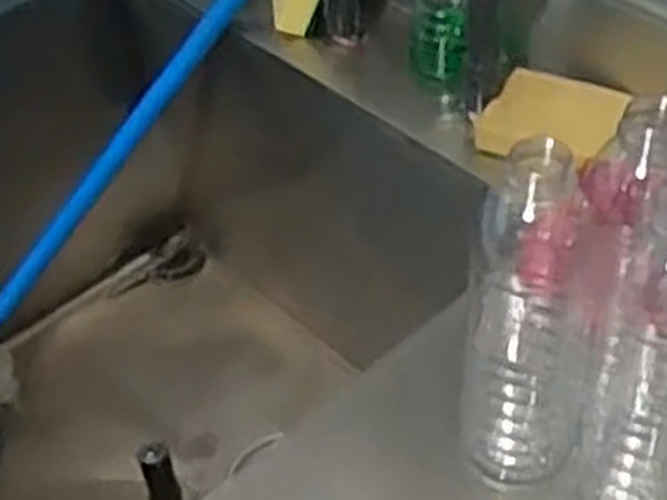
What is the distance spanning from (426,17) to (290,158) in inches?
12.11

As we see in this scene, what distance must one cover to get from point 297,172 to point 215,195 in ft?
0.346

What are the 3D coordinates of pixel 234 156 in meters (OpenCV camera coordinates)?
(-0.101, -0.095, 1.126)

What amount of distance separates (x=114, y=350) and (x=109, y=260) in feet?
0.327

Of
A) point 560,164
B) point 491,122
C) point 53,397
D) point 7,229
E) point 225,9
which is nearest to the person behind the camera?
point 560,164

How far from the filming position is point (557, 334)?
0.572 meters

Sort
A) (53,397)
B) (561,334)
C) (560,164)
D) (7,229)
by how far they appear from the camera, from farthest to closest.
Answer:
(7,229)
(53,397)
(561,334)
(560,164)

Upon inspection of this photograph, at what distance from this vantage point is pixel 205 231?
121.2 cm

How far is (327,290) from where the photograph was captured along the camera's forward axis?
1.206 meters

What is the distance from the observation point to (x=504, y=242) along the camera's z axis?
48.9 centimetres

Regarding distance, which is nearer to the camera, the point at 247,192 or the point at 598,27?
the point at 598,27

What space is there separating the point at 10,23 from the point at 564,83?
2.298 ft

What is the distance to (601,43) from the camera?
0.787 meters

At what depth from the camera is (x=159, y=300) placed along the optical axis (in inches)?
47.59

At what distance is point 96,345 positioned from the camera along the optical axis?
3.884 feet

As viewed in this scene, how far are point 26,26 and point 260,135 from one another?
0.338 m

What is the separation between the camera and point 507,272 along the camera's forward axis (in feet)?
1.627

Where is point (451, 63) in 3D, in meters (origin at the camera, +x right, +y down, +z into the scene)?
(0.092, -0.146, 0.853)

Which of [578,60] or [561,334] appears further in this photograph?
[578,60]

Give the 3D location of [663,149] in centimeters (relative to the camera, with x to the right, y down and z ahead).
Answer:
(15.2, -4.6, 49.9)

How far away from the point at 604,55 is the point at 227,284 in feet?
1.838

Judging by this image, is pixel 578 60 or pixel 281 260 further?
pixel 281 260

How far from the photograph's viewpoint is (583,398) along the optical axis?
1.884ft
